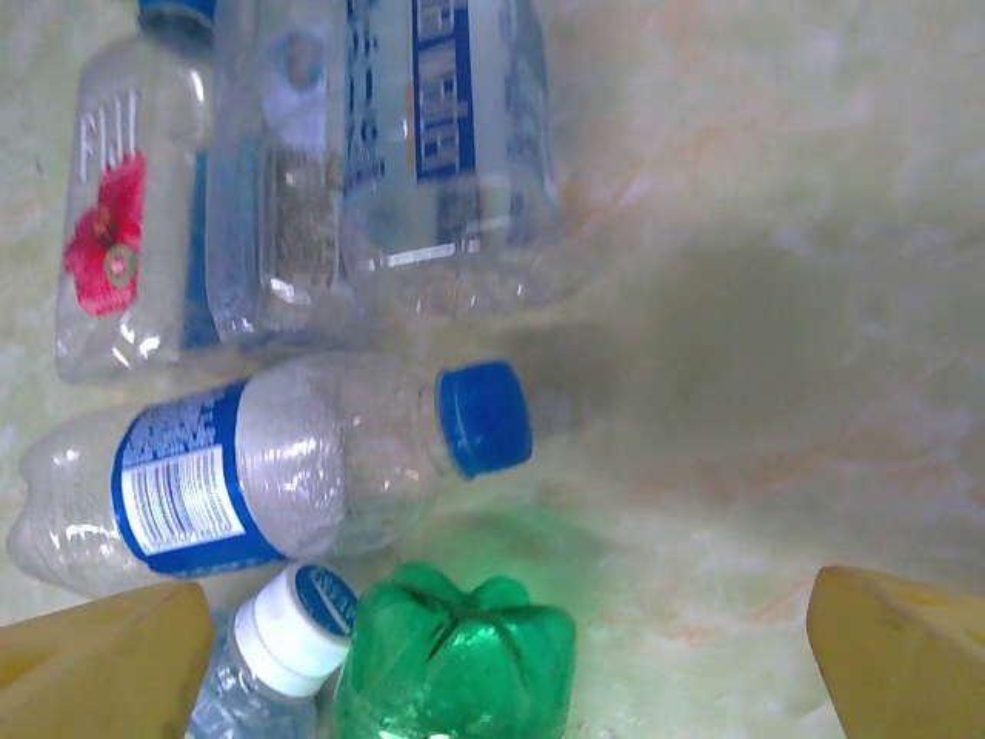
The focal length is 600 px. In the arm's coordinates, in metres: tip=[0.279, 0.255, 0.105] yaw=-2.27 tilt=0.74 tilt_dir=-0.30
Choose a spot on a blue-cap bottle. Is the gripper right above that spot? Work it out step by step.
Blue-cap bottle: at (277, 470)
Where the gripper would land: (610, 561)
Offset right in the picture ~ -0.074 m
Offset up in the picture ~ 0.026 m
Picture right, in the arm's axes = (cos(yaw), sin(yaw)) = (cos(-2.27), sin(-2.27)) = (-0.644, -0.765)
Picture up, in the arm's axes = (-sin(yaw), cos(yaw)) = (0.765, -0.644)
Move = offset right * picture right + offset up * picture up = -0.074 * (-0.644, -0.765) + 0.026 * (0.765, -0.644) = (0.068, 0.040) m
New position = tip + move = (0.279, 0.255) + (0.068, 0.040) = (0.347, 0.295) m
Distance to move = sqrt(0.068**2 + 0.040**2) = 0.079 m
Lined up (within 0.02 m)? 0.079 >= 0.02, so no
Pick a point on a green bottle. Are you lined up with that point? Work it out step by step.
Green bottle: at (454, 655)
Where the gripper would land: (610, 561)
Offset right in the picture ~ -0.026 m
Offset up in the picture ~ -0.017 m
Picture right, in the arm's axes = (cos(yaw), sin(yaw)) = (cos(-2.27), sin(-2.27)) = (-0.644, -0.765)
Picture up, in the arm's axes = (-sin(yaw), cos(yaw)) = (0.765, -0.644)
Move = offset right * picture right + offset up * picture up = -0.026 * (-0.644, -0.765) + (-0.017) * (0.765, -0.644) = (0.004, 0.031) m
New position = tip + move = (0.279, 0.255) + (0.004, 0.031) = (0.283, 0.286) m
Distance to move = sqrt(0.004**2 + 0.031**2) = 0.031 m
Lined up (within 0.02 m)? 0.031 >= 0.02, so no
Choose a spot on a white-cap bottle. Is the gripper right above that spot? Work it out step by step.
White-cap bottle: at (285, 639)
Where the gripper would land: (610, 561)
Offset right in the picture ~ -0.076 m
Offset up in the picture ~ -0.017 m
Picture right, in the arm's axes = (cos(yaw), sin(yaw)) = (cos(-2.27), sin(-2.27)) = (-0.644, -0.765)
Picture up, in the arm's axes = (-sin(yaw), cos(yaw)) = (0.765, -0.644)
Move = offset right * picture right + offset up * picture up = -0.076 * (-0.644, -0.765) + (-0.017) * (0.765, -0.644) = (0.036, 0.069) m
New position = tip + move = (0.279, 0.255) + (0.036, 0.069) = (0.315, 0.324) m
Distance to move = sqrt(0.036**2 + 0.069**2) = 0.078 m
Lined up (within 0.02 m)? 0.078 >= 0.02, so no
